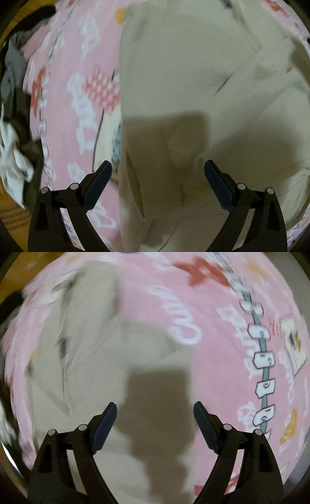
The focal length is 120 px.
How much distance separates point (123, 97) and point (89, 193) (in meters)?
0.13

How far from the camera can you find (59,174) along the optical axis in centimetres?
19.5

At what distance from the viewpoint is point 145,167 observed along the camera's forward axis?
15.2 centimetres

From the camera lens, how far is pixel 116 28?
173 mm

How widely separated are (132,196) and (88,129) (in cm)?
12.8

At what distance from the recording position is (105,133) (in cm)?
17.5

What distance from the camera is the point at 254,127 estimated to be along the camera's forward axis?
12.2cm

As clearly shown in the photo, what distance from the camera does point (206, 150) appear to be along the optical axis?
137 mm

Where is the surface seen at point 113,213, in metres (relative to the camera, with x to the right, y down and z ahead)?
(-0.078, 0.163, 0.171)

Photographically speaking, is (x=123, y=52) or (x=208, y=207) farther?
(x=123, y=52)

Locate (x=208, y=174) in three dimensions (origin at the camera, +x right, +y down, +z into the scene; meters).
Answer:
(0.049, 0.045, 0.096)

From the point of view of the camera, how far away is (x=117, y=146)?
16.9 centimetres

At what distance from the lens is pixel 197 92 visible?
0.454 ft

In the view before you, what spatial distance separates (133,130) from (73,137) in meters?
0.13

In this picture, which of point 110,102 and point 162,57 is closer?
point 162,57

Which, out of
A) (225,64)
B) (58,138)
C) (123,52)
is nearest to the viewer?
(225,64)

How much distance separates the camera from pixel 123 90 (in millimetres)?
158

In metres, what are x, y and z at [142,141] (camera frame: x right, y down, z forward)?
(-0.016, 0.020, 0.155)

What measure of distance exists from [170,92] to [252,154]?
5.68 inches

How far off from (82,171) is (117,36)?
0.854 feet

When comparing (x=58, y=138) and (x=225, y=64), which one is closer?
(x=225, y=64)

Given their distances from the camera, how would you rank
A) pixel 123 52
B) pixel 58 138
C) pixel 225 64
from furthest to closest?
pixel 58 138, pixel 123 52, pixel 225 64

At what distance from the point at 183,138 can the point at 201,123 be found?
0.095ft
